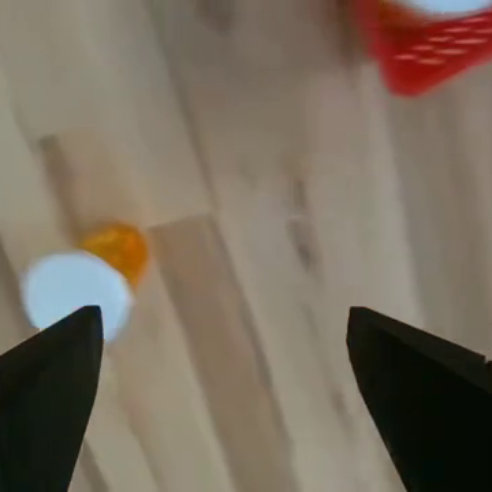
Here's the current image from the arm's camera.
Q1. Work out how much the end effector should move sideways and vertically to point at the basket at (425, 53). (Unit: centimeters)
A1. 7.1 cm right and 6.5 cm up

Q2. How far is the white cap at (70, 280) laterally from where the fingertips are? (Unit: centimeters)
A2. 6.2 cm left

Q3. Advance the TCP 3 cm along its approach direction: would it remain short of the white cap at (70, 280)?
A3. Yes

